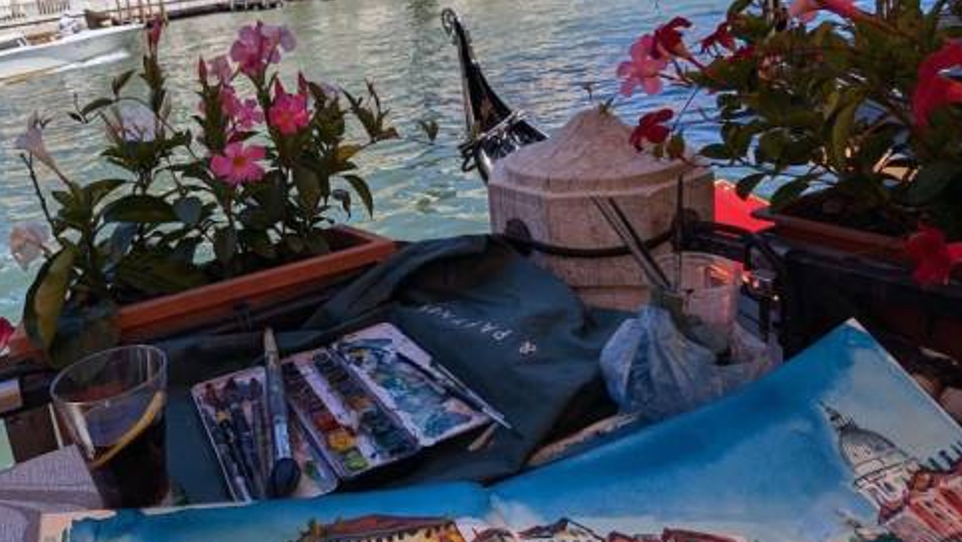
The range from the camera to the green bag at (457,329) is 746 mm.
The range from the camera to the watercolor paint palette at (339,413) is 664 mm.
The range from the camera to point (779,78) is 805 mm.
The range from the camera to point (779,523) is 486 mm.
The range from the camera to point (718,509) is 496 mm.
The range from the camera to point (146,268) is 931 mm.
